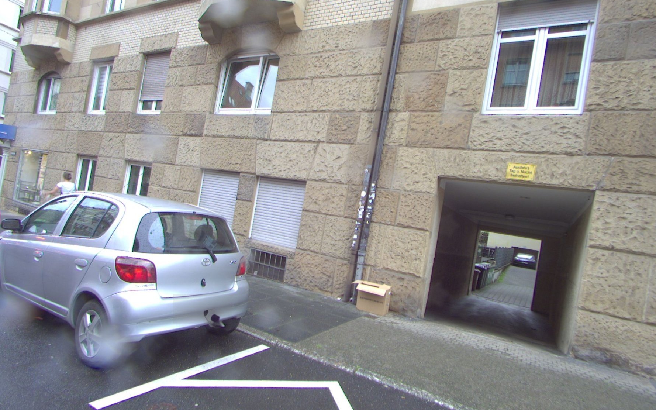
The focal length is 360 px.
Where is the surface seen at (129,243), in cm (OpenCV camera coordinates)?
(-174, 33, 317)

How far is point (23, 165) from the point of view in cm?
1492

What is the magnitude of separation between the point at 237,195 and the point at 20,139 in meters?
12.5

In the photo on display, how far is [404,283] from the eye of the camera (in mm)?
6257

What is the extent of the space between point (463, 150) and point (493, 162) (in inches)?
20.5

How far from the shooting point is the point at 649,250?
4747mm

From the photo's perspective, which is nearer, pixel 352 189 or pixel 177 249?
pixel 177 249

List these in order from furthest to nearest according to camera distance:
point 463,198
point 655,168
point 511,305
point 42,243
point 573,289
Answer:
1. point 511,305
2. point 463,198
3. point 573,289
4. point 655,168
5. point 42,243

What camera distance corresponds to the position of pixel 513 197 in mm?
7198

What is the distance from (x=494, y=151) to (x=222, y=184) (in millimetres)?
6104

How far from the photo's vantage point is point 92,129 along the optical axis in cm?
1213

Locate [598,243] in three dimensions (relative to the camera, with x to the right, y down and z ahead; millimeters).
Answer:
(3736, 507, 5024)

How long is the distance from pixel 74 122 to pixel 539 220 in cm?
1531

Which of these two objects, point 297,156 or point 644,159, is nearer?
point 644,159

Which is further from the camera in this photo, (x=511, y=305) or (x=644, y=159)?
(x=511, y=305)

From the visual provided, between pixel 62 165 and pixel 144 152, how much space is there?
473 cm

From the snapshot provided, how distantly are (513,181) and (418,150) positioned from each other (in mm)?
1581

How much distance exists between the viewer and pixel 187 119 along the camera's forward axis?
9.72 m

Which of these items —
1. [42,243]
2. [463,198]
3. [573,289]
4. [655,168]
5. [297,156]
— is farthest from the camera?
[463,198]

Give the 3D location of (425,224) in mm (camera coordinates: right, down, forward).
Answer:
(1675, 322, 6211)

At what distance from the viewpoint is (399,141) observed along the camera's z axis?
6.67 metres

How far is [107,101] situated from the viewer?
11802 millimetres

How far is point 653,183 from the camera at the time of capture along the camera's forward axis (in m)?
4.81
